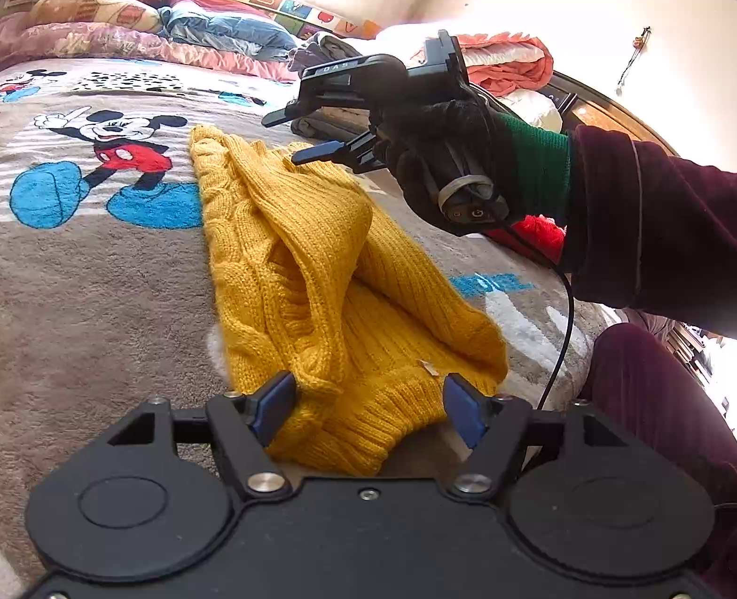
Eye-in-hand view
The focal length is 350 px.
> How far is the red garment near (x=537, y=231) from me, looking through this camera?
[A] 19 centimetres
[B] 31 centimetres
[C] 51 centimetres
[C]
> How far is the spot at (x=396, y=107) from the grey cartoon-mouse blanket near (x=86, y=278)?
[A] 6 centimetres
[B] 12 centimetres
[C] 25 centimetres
[C]
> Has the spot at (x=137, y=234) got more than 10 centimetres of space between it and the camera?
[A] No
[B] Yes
[B]
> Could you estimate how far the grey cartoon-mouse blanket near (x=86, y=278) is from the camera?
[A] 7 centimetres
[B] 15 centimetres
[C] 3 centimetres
[B]
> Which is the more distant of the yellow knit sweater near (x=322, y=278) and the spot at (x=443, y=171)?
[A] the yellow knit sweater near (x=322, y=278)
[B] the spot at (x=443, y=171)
[B]
